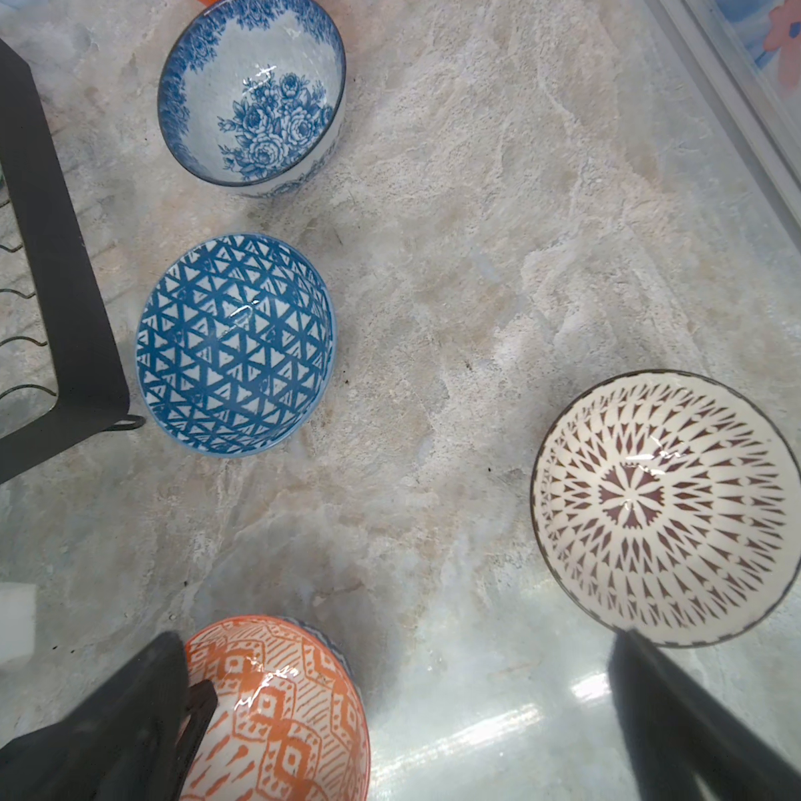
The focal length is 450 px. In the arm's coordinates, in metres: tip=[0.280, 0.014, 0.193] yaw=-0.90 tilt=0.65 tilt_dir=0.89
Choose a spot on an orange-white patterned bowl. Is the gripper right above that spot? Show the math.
Orange-white patterned bowl: at (288, 738)
Going straight down, the gripper lands at: (444, 544)
Offset right in the image ≈ -0.092 m
Offset up in the image ≈ -0.102 m
Image right, in the arm's axes = (cos(yaw), sin(yaw)) = (cos(-0.90), sin(-0.90)) = (0.622, -0.783)
Image up, in the arm's axes = (-sin(yaw), cos(yaw)) = (0.783, 0.622)
Move = offset right × image right + offset up × image up = -0.092 × (0.622, -0.783) + (-0.102) × (0.783, 0.622) = (-0.137, 0.009) m
Goal = tip + move = (0.280, 0.014) + (-0.137, 0.009) = (0.143, 0.023) m
Distance to move = √((-0.137)² + 0.009²) = 0.137 m
Lined up (within 0.02 m)? 0.137 ≥ 0.02, so no
